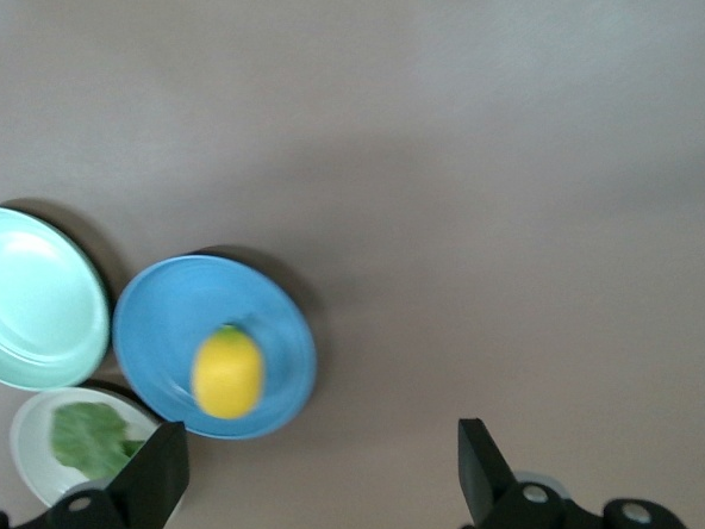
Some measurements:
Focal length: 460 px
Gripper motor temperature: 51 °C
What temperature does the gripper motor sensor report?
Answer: 51 °C
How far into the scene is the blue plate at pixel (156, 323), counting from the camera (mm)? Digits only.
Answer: 468
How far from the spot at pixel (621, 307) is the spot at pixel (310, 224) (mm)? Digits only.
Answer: 286
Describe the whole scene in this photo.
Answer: A plain grey-beige surface fills most of the view, with three round dishes grouped at the left. A blue plate holds a yellow lemon-like object, a pale turquoise plate is empty, and a white dish holds something green and leafy. Two black gripper fingers reach in from the bottom edge.
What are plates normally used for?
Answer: Serving or holding food
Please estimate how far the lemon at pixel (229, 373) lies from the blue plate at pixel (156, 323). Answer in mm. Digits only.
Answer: 108
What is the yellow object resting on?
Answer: A blue plate
